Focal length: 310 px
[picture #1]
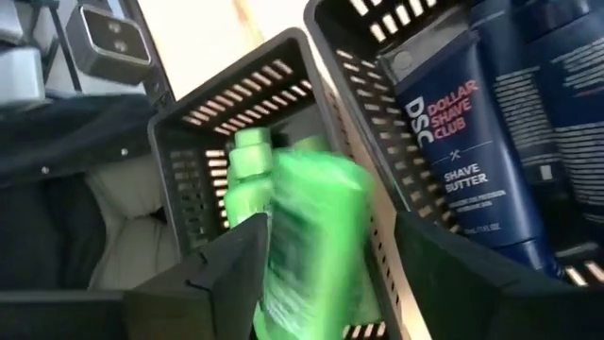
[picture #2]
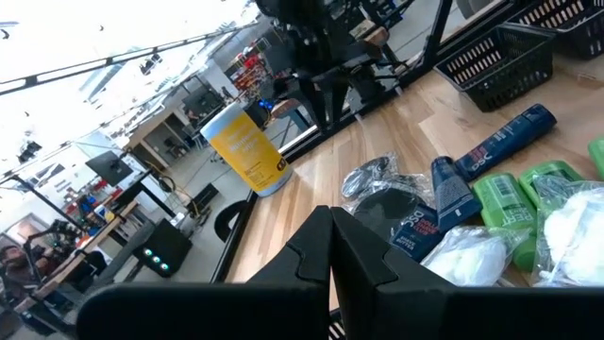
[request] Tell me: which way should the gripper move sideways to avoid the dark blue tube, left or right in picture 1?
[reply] left
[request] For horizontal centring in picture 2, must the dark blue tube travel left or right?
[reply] left
